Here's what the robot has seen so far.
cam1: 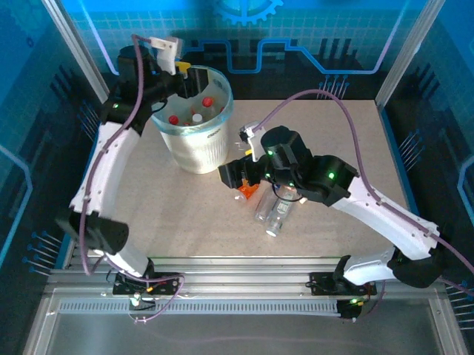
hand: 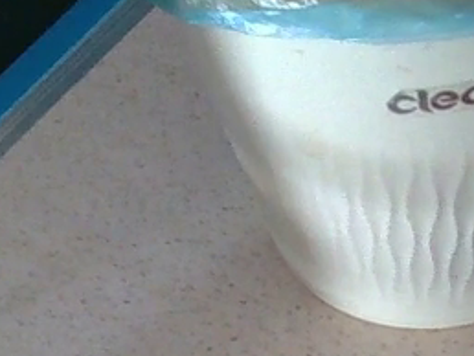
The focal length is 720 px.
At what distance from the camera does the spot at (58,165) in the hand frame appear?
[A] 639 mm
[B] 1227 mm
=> A
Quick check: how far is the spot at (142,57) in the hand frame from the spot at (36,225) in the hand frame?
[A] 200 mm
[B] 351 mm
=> A
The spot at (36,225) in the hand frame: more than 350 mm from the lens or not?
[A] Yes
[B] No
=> A
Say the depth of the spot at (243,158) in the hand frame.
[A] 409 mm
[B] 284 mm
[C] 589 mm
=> A
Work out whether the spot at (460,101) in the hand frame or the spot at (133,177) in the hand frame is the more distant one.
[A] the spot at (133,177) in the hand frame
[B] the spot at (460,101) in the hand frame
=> A
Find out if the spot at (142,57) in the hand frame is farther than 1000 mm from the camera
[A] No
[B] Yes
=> A
